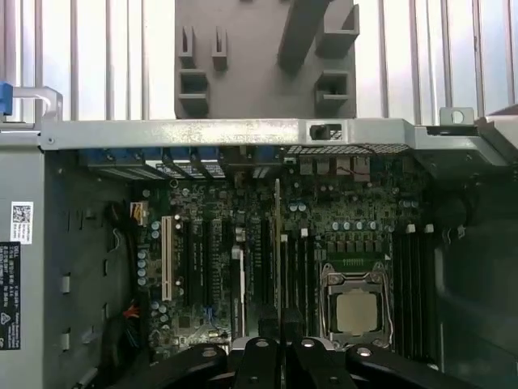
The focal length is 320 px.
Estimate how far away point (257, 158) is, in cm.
23.5
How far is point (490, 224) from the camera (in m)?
0.271
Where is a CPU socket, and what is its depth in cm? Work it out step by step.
Position in the image: (357, 308)
Endpoints: (322, 305), (388, 305)
Apparent size = 388 - 322 = 66 px
Physical size: about 7.3 cm
Distance from the camera = focal length * physical size / apparent size = 320 * 7.3 / 66 = 35.4 cm
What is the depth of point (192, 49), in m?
0.342
